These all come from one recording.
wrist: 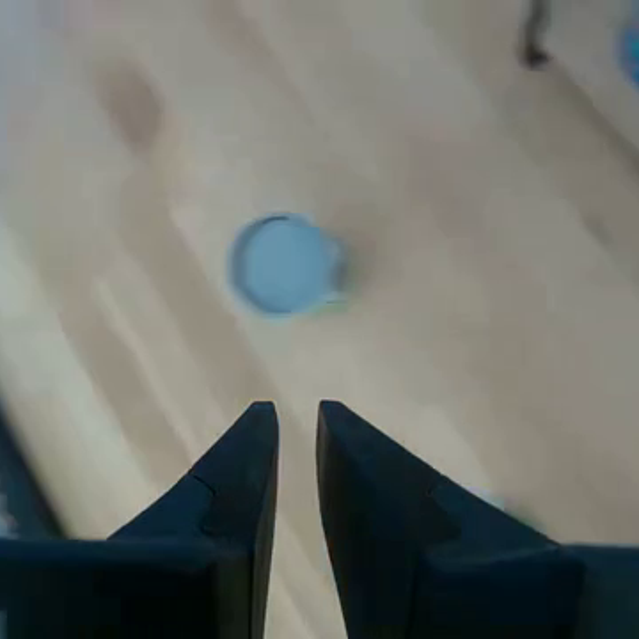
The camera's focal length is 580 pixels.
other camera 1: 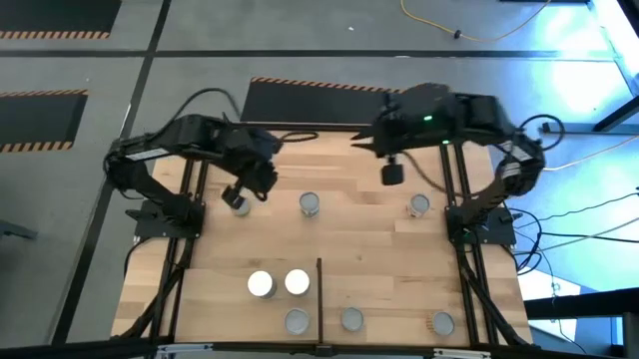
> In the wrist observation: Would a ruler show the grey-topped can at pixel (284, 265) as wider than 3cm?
yep
